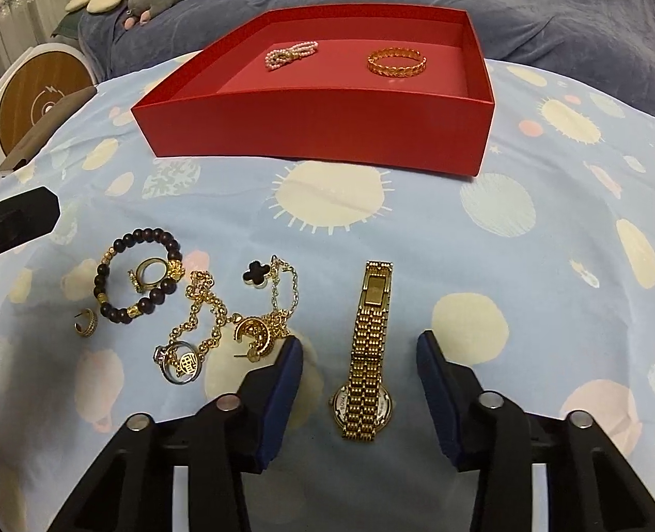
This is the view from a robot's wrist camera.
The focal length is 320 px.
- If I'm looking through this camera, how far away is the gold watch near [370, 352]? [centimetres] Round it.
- Approximately 12 centimetres.
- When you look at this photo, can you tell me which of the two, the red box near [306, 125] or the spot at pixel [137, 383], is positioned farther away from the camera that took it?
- It's the red box near [306, 125].
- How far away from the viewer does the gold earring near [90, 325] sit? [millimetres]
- The gold earring near [90, 325] sits about 143 millimetres away.
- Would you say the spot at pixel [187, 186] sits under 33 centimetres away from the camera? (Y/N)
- Y.
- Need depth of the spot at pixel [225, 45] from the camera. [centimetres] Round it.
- 25 centimetres, roughly.
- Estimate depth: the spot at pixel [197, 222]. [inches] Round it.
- It's about 7 inches away.
